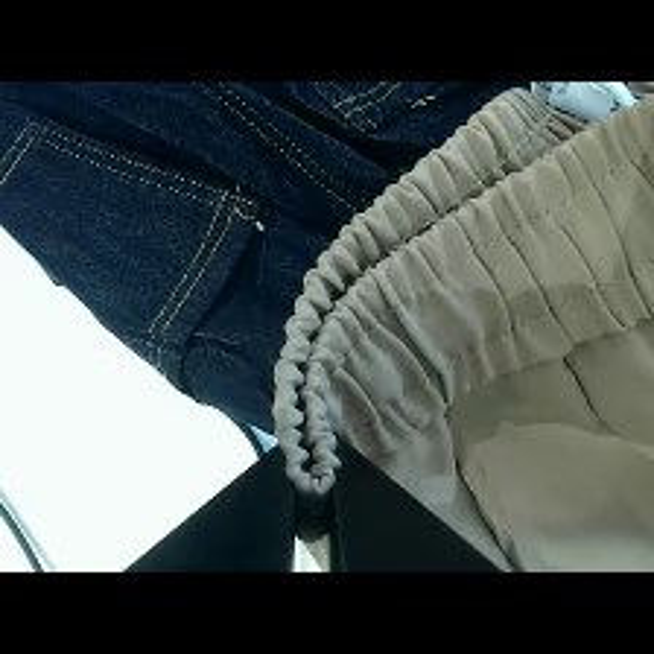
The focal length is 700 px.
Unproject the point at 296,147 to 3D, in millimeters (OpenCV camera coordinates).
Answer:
(-4, -80, 291)

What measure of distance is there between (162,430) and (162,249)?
9.9 cm

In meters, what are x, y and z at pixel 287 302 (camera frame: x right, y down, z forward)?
(-0.007, -0.015, 0.293)

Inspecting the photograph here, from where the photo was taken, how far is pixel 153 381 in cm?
35.4

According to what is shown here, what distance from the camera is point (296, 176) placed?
0.965 ft

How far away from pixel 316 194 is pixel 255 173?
0.090 feet

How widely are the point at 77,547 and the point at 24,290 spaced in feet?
0.457

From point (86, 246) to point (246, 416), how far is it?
0.345ft

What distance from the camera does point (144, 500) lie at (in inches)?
14.04

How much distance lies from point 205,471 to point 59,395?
92 mm

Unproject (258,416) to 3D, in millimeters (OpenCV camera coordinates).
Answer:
(-19, 32, 290)

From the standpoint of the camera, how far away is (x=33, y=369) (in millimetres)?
375

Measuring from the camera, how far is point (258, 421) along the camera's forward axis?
0.963 ft

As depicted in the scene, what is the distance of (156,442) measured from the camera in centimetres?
35.4

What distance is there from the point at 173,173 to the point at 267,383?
10.1 centimetres

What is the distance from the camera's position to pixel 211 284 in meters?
0.297

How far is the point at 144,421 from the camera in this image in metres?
0.356

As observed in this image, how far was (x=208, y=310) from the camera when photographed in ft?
0.964
